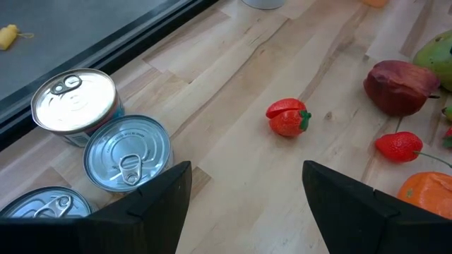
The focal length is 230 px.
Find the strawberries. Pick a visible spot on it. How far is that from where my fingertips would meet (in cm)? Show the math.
Where the fingertips would meet: pixel (249, 169), depth ≈ 11.0 cm
Strawberries: pixel (397, 147), depth ≈ 25.9 cm
Forward = object depth - fingertip depth = 25.9 - 11.0 = 14.9 cm
Right of the fingertips ≈ 18.4 cm
Down from the fingertips ≈ 0.1 cm
Total distance = sqrt(forward^2 + right^2 + down^2) = sqrt(14.9^2 + 18.4^2 + 0.1^2) = 23.7 cm
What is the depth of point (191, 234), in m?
0.225
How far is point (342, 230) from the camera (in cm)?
7.5
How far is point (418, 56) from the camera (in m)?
0.344
